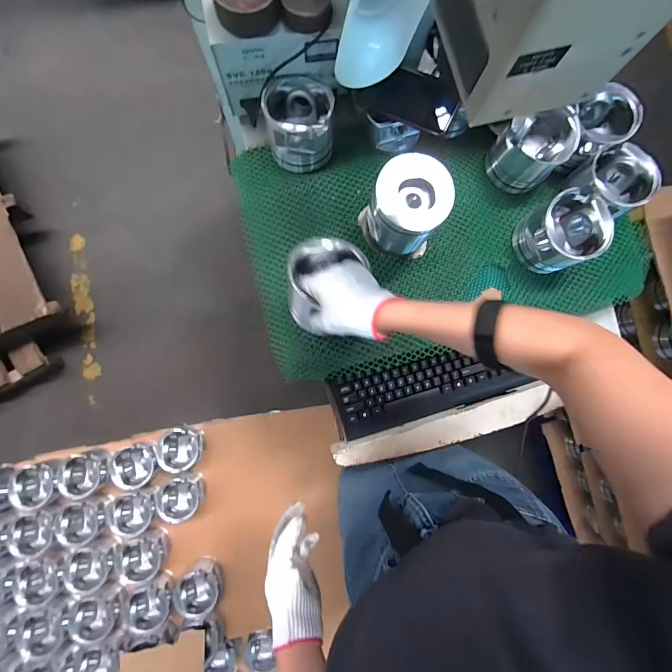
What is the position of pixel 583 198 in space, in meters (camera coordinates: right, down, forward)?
(0.403, -0.224, 0.572)

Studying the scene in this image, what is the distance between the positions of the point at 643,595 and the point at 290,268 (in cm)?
43.0

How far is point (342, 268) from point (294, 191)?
244 millimetres

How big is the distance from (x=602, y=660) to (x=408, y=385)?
0.515 metres

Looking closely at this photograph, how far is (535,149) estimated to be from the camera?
2.035ft

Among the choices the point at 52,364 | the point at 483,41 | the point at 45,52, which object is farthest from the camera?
the point at 45,52

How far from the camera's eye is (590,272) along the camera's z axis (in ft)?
2.115

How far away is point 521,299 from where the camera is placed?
0.623 meters

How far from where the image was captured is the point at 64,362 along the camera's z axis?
131.9 centimetres

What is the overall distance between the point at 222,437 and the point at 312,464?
0.963 ft

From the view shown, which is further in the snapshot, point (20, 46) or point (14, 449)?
point (20, 46)

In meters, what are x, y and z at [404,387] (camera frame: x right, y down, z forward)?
(0.132, 0.099, 0.672)

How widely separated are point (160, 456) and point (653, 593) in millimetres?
1037

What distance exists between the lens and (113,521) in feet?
3.072

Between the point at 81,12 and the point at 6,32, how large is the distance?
0.338m

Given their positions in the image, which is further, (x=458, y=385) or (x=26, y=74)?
(x=26, y=74)

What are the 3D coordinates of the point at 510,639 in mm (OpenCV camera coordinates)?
(92, 161, 186)

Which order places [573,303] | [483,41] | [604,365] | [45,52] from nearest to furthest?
1. [483,41]
2. [604,365]
3. [573,303]
4. [45,52]

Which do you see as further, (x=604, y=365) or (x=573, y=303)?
(x=573, y=303)

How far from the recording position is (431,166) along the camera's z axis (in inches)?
19.12

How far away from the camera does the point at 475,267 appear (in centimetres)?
61.1

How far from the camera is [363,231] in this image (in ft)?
1.986

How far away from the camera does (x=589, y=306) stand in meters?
0.651
